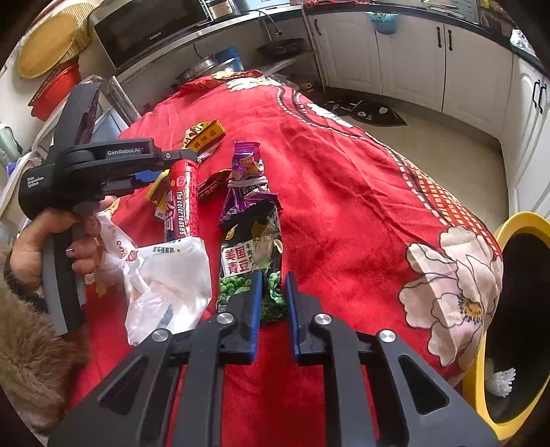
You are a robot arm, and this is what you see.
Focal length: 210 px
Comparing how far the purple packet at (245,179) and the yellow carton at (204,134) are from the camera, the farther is the yellow carton.
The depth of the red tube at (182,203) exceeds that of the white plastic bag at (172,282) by 0.040m.
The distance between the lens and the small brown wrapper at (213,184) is 0.179m.
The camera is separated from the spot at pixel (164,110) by 0.432m.
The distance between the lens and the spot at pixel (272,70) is 0.920m.
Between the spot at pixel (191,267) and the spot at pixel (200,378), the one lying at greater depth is the spot at pixel (191,267).
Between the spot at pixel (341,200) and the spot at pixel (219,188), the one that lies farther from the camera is the spot at pixel (219,188).
